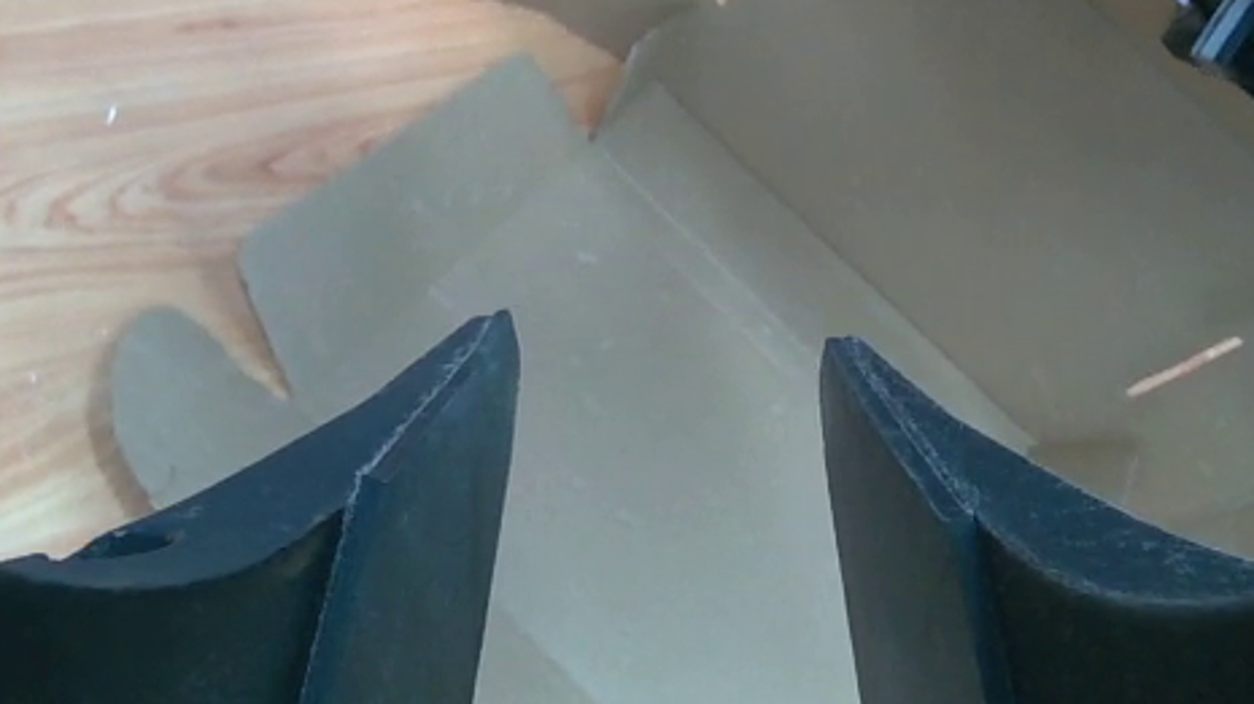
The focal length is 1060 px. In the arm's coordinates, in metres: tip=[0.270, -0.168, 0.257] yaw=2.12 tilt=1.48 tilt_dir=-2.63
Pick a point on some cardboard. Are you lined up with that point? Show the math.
Cardboard: pixel (902, 125)
Where the gripper would land if lowered straight down: (327, 663)
Gap right in the picture ≈ 0.184 m
Gap up in the picture ≈ 0.226 m
Picture right, in the arm's axes = (cos(yaw), sin(yaw)) = (cos(2.12), sin(2.12)) = (-0.522, 0.853)
Picture up, in the arm's axes = (-sin(yaw), cos(yaw)) = (-0.853, -0.522)
Move = gap right × picture right + gap up × picture up = 0.184 × (-0.522, 0.853) + 0.226 × (-0.853, -0.522) = (-0.289, 0.039) m
Goal = tip + move = (0.270, -0.168) + (-0.289, 0.039) = (-0.019, -0.129) m
Length of the move = √((-0.289)² + 0.039²) = 0.292 m
Lined up (within 0.02 m)? 0.292 ≥ 0.02, so no
